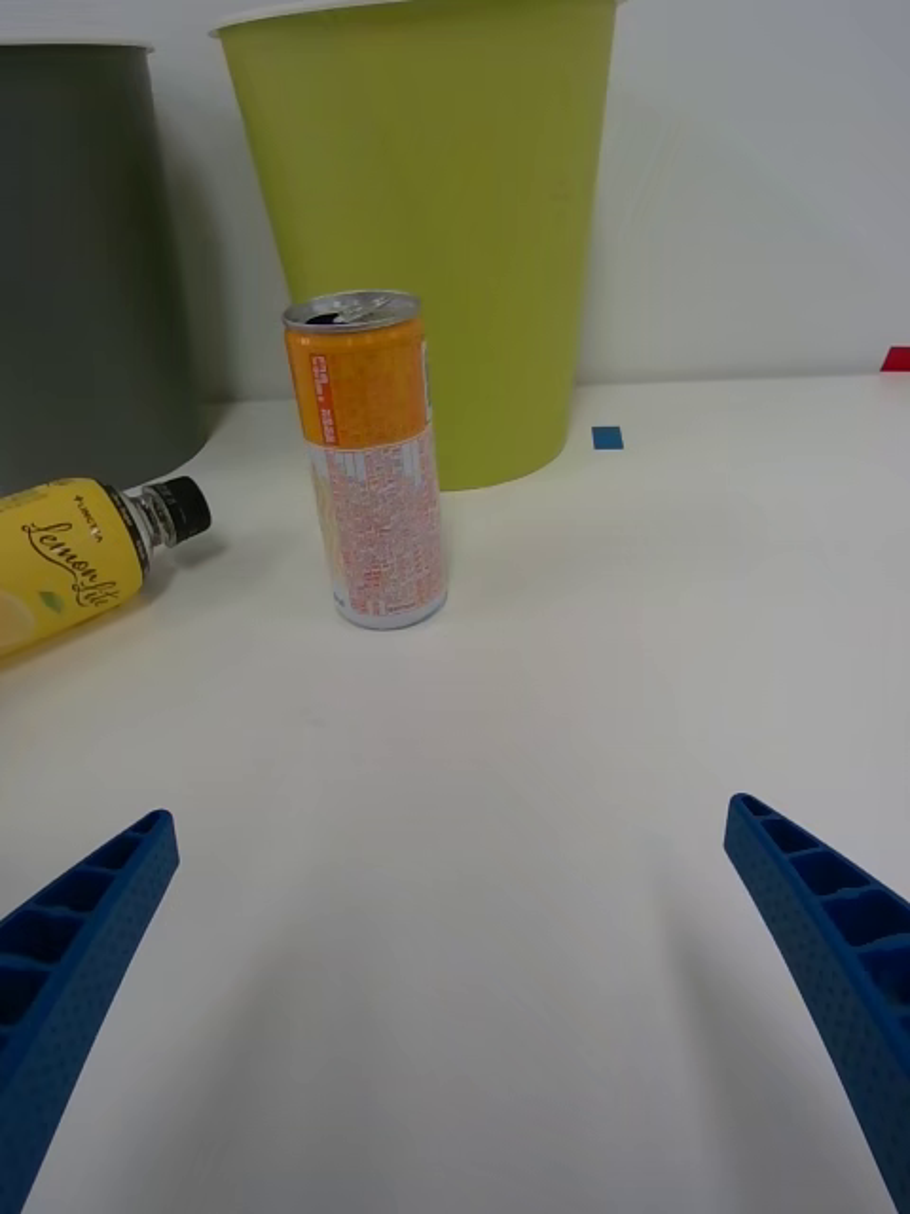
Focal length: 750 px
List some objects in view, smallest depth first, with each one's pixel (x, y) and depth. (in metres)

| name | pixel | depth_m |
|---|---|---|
| orange and white can | [357, 361] | 0.260 |
| yellow lemon bottle | [72, 552] | 0.321 |
| green trash bin | [446, 152] | 0.331 |
| dark gray trash bin | [97, 380] | 0.439 |

